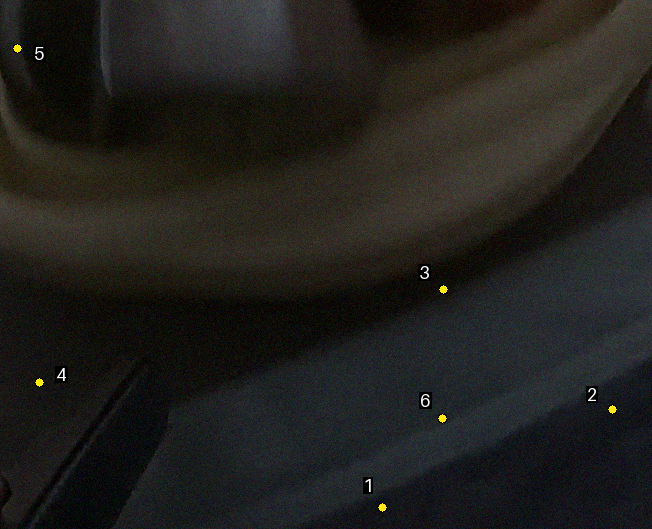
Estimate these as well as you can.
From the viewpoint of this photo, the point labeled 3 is 16.4 cm away.
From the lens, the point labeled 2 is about 13.7 cm away.
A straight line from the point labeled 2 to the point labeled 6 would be 4.3 cm long.
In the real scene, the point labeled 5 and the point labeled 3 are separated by 13.8 cm, point to point.
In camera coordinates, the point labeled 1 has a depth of 13.7 cm.
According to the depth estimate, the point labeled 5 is 15.1 cm from the camera.
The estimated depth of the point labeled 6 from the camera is 14.6 cm.
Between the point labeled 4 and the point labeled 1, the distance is 10.6 cm.
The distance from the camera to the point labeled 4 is 16.9 cm.
